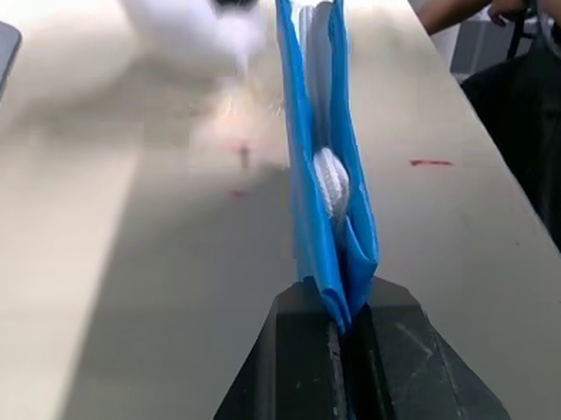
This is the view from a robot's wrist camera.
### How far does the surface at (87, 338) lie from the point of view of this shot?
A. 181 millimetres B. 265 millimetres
A

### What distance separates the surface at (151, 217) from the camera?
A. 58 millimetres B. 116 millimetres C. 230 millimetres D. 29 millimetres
C

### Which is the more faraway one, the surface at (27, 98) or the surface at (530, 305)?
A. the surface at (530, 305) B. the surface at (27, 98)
B

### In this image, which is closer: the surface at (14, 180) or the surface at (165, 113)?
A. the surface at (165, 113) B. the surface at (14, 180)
B

